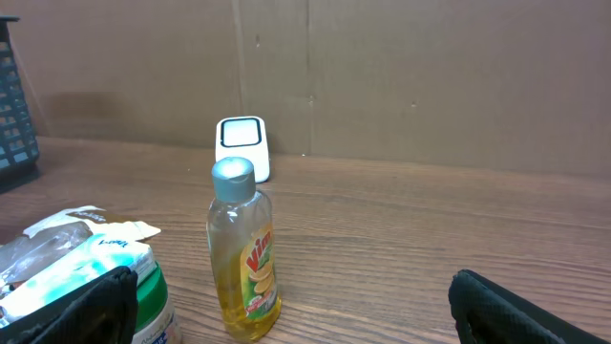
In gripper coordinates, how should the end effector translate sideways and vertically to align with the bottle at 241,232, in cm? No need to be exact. Go 5cm left and 7cm down.
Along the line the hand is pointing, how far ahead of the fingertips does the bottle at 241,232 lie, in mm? About 122mm along the axis.
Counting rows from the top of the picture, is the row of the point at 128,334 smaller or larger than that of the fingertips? The row number is larger for the point at 128,334.
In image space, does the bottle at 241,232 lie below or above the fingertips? In the photo, the bottle at 241,232 is above the fingertips.
